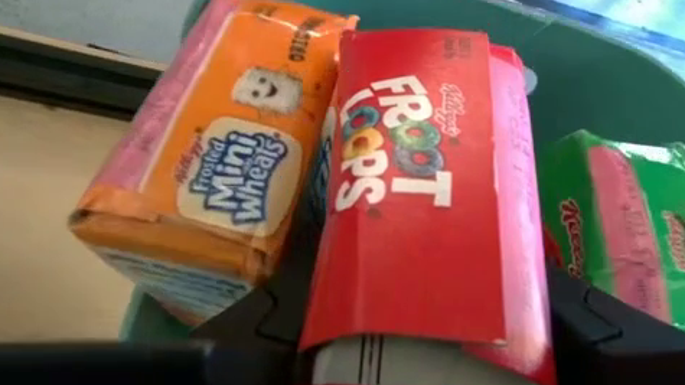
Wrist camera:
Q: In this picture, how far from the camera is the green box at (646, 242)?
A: 0.107 m
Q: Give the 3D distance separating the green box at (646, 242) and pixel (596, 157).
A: 0.024 m
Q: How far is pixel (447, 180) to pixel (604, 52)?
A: 0.123 m
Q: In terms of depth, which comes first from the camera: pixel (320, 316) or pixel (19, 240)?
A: pixel (320, 316)
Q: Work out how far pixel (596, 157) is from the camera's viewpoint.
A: 0.116 m
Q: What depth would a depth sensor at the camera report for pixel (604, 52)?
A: 0.153 m
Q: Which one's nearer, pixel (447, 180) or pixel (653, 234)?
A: pixel (447, 180)
